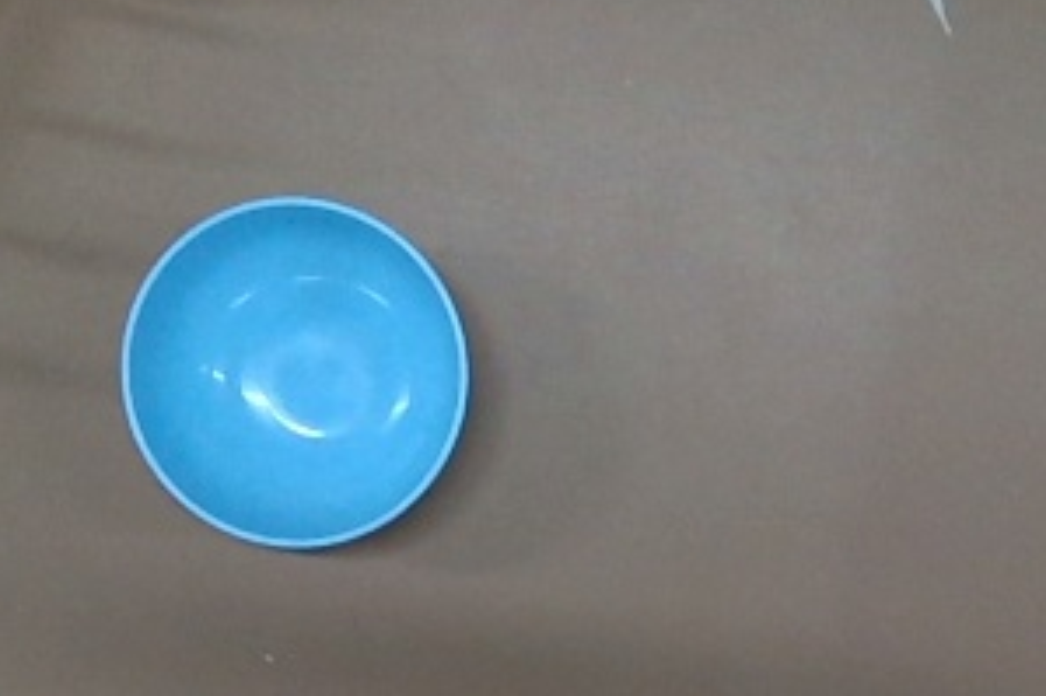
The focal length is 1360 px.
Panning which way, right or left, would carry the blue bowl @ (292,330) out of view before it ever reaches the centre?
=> Right
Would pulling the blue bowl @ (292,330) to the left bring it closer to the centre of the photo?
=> No
